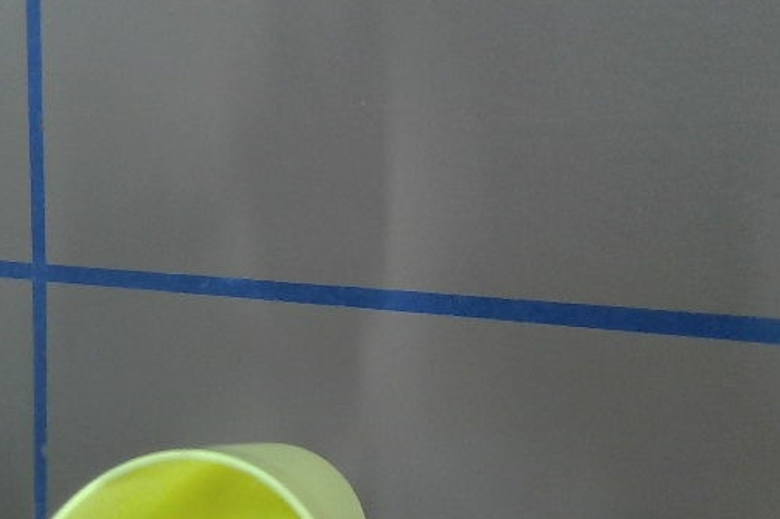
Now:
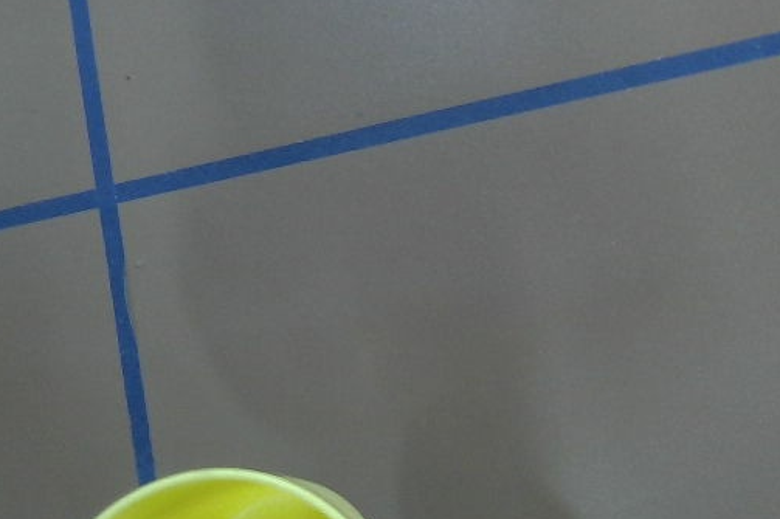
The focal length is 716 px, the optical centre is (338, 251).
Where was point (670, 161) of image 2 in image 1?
out of view
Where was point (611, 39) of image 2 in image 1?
out of view
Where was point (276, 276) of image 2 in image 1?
out of view
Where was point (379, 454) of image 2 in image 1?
out of view
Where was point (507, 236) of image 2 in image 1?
out of view
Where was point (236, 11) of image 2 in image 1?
out of view
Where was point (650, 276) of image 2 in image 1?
out of view
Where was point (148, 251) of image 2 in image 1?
out of view
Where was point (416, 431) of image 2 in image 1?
out of view
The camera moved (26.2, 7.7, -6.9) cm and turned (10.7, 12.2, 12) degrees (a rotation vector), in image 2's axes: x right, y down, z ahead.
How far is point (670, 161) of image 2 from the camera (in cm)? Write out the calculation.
Match in image 1: out of view, so can't triangulate
Estimated depth ≈ 32.2 cm
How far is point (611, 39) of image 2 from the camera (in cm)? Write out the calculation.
Match in image 1: out of view, so can't triangulate
Estimated depth ≈ 33.0 cm
